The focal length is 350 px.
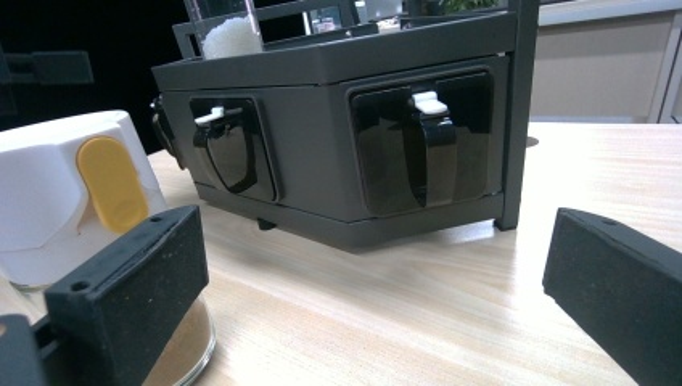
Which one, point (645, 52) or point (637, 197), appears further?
point (645, 52)

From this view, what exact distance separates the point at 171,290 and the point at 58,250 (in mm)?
75

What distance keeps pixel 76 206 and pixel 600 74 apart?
1.656 metres

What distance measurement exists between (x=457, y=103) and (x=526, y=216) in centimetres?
12.9

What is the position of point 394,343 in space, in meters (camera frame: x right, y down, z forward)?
(0.029, 0.080, 0.185)

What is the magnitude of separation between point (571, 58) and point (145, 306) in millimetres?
1653

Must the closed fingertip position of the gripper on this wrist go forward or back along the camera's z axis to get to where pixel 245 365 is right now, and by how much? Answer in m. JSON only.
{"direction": "forward", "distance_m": 0.073}

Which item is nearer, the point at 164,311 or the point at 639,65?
the point at 164,311

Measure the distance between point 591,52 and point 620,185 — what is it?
1.303m

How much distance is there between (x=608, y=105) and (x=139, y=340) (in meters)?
1.692

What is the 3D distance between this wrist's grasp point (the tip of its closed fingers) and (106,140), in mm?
89

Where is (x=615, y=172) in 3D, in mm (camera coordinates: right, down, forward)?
(262, -19, 331)

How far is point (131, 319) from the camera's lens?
0.205 ft

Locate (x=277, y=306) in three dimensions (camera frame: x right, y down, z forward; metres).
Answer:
(-0.040, 0.072, 0.223)

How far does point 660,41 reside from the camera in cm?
117.2

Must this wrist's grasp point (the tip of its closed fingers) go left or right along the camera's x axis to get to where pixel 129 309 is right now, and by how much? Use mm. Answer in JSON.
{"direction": "left", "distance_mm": 47}

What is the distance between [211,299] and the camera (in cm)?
23.8

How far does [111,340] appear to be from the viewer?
0.190ft

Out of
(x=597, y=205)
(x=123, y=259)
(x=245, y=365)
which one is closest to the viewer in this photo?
(x=123, y=259)

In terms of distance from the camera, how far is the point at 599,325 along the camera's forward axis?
7.7 cm

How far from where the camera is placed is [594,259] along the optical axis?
7.7cm

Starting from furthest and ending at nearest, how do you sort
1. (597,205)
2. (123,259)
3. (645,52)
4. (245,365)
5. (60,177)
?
(645,52), (597,205), (245,365), (60,177), (123,259)

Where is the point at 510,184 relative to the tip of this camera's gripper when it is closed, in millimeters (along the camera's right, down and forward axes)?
(112, -13, 135)

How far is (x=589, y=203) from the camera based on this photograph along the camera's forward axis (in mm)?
289

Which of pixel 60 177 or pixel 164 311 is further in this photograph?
pixel 60 177

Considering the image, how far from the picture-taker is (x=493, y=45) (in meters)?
0.204

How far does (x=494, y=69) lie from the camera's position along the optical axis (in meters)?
0.210
